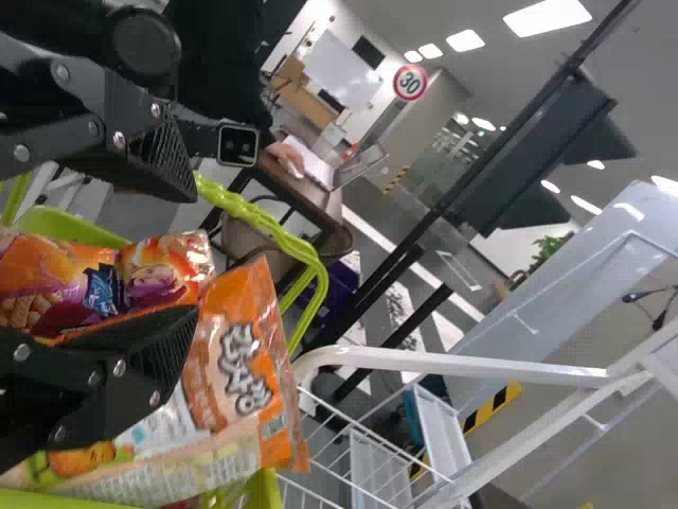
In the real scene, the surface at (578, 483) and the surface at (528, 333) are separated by 0.7 m, point to point.
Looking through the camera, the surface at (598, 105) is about 1.5 m away.
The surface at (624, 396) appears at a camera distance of 1.4 m.
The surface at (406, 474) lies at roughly 2.0 m from the camera.
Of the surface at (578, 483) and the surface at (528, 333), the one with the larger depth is the surface at (528, 333).
